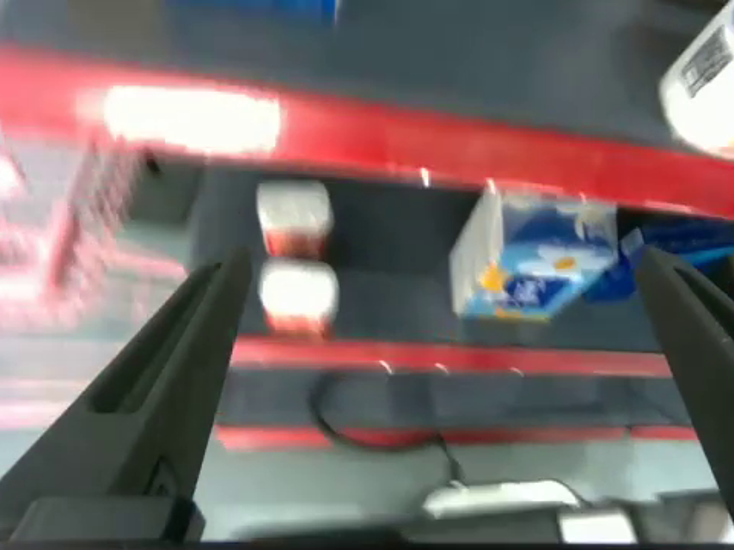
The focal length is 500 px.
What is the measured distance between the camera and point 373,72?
0.295 metres

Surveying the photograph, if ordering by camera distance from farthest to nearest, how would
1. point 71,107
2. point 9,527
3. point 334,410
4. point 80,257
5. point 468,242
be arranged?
point 334,410 → point 468,242 → point 80,257 → point 71,107 → point 9,527

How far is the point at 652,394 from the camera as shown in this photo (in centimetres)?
110.6

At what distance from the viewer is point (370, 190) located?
752mm

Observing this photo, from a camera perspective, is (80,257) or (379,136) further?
(80,257)

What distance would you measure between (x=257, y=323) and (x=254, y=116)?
39.9 centimetres

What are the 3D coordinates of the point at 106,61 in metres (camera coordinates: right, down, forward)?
(-0.137, -0.112, 0.276)

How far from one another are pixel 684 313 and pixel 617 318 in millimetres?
705

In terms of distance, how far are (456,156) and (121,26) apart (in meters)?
0.200

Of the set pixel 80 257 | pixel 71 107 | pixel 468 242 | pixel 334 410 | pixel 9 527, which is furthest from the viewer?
pixel 334 410

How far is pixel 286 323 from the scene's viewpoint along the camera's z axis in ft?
2.002

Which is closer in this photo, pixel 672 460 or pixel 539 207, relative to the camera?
pixel 539 207

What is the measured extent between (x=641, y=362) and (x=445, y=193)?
0.393 meters

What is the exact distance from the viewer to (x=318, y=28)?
304 mm

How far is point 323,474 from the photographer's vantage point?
1081 millimetres

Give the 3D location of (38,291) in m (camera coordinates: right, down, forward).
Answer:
(-0.275, 0.014, 0.444)

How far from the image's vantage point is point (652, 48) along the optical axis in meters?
0.344

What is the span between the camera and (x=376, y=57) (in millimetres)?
301

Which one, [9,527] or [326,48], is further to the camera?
[326,48]

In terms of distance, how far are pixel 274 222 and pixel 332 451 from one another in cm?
64.0

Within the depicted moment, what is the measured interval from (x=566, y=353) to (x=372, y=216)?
0.344 m

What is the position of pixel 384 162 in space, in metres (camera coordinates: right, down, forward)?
(0.011, -0.068, 0.307)

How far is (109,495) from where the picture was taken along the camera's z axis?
6.8cm
